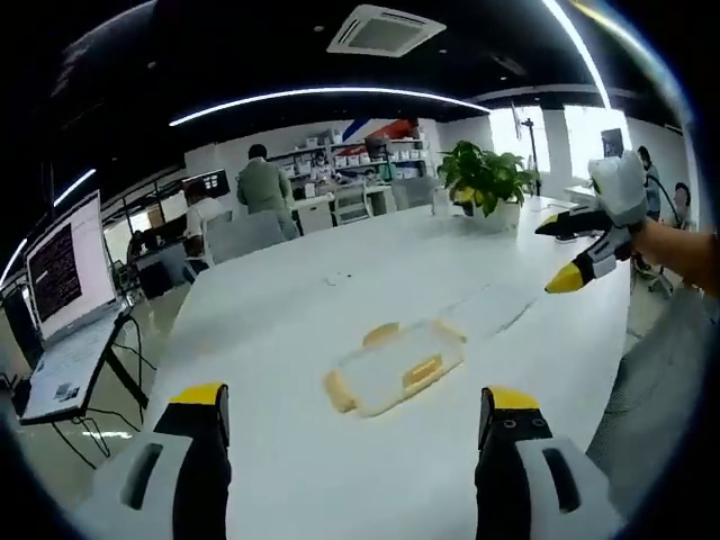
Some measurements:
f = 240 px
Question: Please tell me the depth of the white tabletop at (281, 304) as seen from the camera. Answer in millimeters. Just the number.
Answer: 533

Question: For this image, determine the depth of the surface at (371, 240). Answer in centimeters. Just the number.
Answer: 87.2

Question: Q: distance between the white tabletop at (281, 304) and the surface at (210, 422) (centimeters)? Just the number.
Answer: 48.1

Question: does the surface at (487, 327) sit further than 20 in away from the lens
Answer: No.

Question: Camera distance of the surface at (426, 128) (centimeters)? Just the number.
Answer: 580.0

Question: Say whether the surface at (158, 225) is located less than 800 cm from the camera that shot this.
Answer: Yes.

